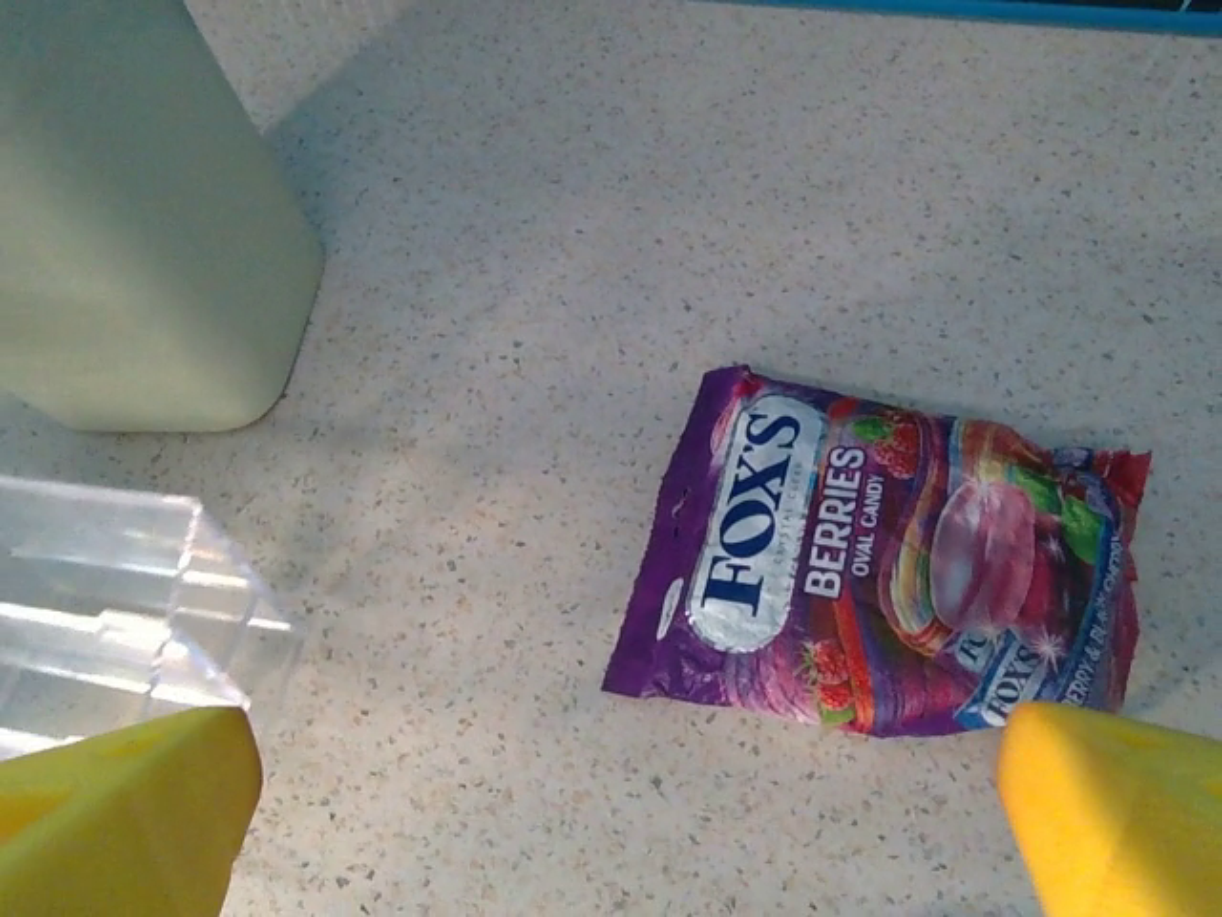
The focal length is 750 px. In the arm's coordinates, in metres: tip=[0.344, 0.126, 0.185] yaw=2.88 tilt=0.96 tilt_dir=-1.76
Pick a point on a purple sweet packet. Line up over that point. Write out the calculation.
Purple sweet packet: at (888, 575)
Going straight down, the gripper lands at: (678, 822)
Gap right in the picture ≈ 0.070 m
Gap up in the picture ≈ 0.066 m
Picture right, in the arm's axes = (cos(yaw), sin(yaw)) = (cos(2.88), sin(2.88)) = (-0.966, 0.259)
Picture up, in the arm's axes = (-sin(yaw), cos(yaw)) = (-0.259, -0.966)
Move = gap right × picture right + gap up × picture up = 0.070 × (-0.966, 0.259) + 0.066 × (-0.259, -0.966) = (-0.085, -0.046) m
Target = tip + move = (0.344, 0.126) + (-0.085, -0.046) = (0.259, 0.080) m
Length of the move = √((-0.085)² + (-0.046)²) = 0.097 m
Lined up before the move (within 0.02 m)? 0.097 ≥ 0.02, so no
